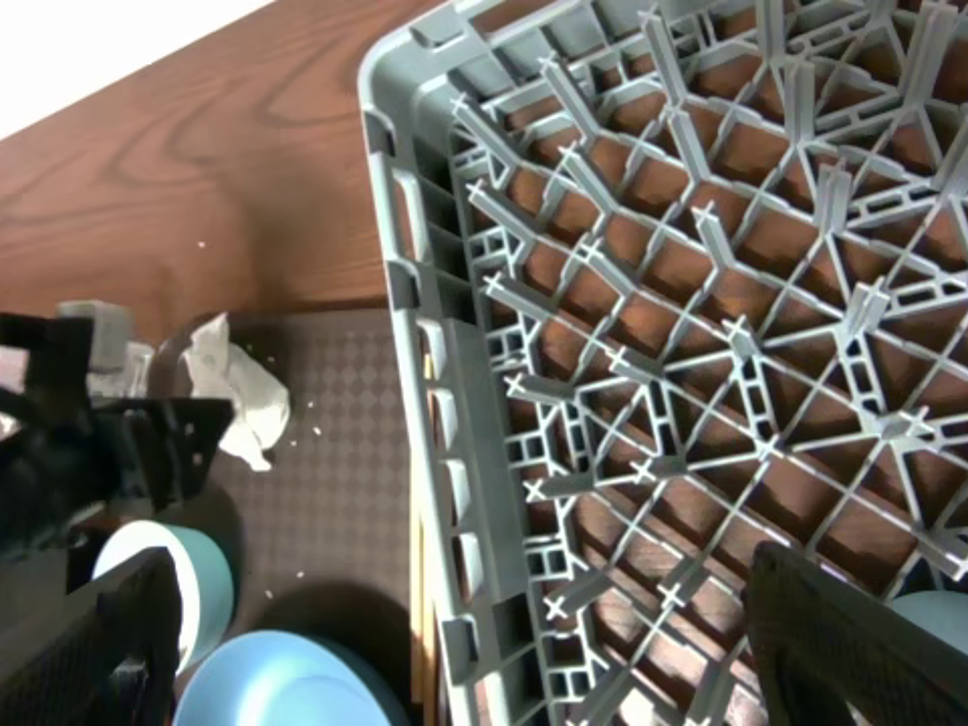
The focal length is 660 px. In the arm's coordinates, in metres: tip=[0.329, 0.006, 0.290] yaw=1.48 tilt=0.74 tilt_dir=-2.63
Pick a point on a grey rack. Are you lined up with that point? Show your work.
Grey rack: at (547, 71)
Where the gripper would land, going straight down: (715, 504)
Gap right in the image ≈ -0.062 m
Gap up in the image ≈ 0.222 m
Image right, in the arm's axes = (cos(yaw), sin(yaw)) = (cos(1.48), sin(1.48)) = (0.091, 0.996)
Image up, in the arm's axes = (-sin(yaw), cos(yaw)) = (-0.996, 0.091)
Move = gap right × image right + gap up × image up = -0.062 × (0.091, 0.996) + 0.222 × (-0.996, 0.091) = (-0.227, -0.042) m
Target = tip + move = (0.329, 0.006) + (-0.227, -0.042) = (0.102, -0.036) m
Distance to move = √((-0.227)² + (-0.042)²) = 0.231 m
Lined up (within 0.02 m)? 0.231 ≥ 0.02, so no
